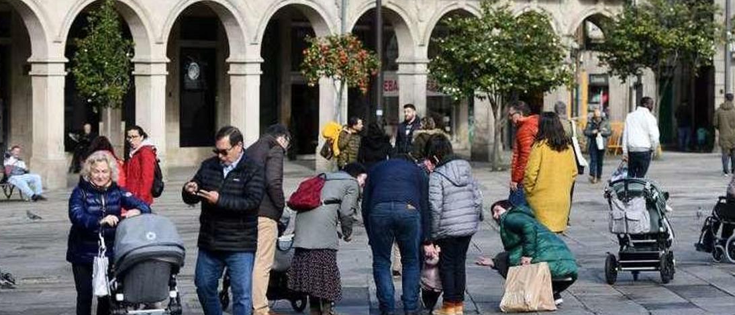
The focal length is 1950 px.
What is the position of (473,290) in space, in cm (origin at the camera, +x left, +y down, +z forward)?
(-111, 139, 2036)

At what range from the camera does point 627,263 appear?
2019 cm

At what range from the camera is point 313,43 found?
147 ft

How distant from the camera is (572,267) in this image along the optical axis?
717 inches

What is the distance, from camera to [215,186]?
50.7 ft

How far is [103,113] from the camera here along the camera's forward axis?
4557 cm

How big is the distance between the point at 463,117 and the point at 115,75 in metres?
17.4

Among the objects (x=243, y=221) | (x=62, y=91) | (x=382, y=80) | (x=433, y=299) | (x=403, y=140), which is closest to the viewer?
(x=243, y=221)

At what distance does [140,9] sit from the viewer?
137 ft

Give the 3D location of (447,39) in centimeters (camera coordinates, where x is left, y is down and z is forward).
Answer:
(-188, -278, 4588)

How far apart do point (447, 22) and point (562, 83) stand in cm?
342

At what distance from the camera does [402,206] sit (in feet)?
56.9

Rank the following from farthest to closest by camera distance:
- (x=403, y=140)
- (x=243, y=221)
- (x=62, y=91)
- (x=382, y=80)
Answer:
(x=382, y=80) > (x=62, y=91) > (x=403, y=140) > (x=243, y=221)

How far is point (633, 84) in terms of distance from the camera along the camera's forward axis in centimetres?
5866

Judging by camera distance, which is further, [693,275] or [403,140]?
[403,140]

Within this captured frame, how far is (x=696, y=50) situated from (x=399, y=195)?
36.7 meters

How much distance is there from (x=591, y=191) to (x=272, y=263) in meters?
20.1

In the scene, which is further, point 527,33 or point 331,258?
point 527,33

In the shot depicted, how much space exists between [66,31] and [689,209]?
14.2 meters

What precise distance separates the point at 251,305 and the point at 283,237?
2.44 meters

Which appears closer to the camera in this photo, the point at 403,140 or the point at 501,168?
the point at 403,140

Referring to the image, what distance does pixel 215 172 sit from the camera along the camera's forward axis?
15.6 m

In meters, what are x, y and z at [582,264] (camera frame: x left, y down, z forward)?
(-2.50, 1.25, 22.72)
